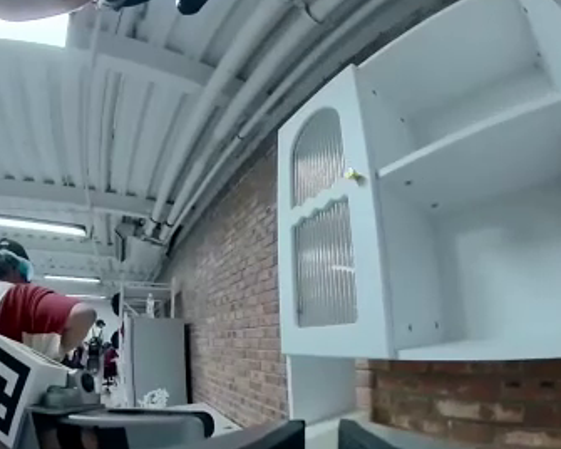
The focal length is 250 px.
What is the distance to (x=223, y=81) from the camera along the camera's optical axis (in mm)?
1574

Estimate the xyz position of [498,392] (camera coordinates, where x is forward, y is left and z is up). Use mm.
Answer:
(384, -526, -378)

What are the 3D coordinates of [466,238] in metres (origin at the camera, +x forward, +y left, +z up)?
(0.540, -0.460, -0.013)

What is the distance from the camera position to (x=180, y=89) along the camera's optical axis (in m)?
1.487

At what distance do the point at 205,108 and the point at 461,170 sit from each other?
1.756 m

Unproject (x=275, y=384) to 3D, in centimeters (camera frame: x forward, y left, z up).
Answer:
(107.4, 4.4, -76.8)

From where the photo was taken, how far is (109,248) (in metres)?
3.882

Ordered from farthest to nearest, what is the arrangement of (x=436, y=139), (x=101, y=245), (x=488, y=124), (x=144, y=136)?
(x=101, y=245) → (x=144, y=136) → (x=436, y=139) → (x=488, y=124)

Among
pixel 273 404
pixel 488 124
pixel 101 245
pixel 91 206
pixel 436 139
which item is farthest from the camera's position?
pixel 101 245

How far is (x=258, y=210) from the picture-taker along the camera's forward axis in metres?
1.613

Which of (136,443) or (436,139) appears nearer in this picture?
(136,443)

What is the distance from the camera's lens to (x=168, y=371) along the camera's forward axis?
6.679 ft

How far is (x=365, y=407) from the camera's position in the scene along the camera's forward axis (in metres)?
0.659

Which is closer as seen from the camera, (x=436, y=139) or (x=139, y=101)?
(x=436, y=139)

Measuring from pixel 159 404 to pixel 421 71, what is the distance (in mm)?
2185

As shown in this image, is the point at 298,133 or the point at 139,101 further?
the point at 139,101

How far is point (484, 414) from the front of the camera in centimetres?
38.4

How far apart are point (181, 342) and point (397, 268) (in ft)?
7.756

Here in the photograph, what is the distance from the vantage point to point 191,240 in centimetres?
271.1

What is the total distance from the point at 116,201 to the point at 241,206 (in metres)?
1.758

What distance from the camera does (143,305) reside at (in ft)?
8.891

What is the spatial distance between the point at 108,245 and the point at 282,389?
404.7 centimetres

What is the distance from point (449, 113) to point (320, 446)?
0.980m
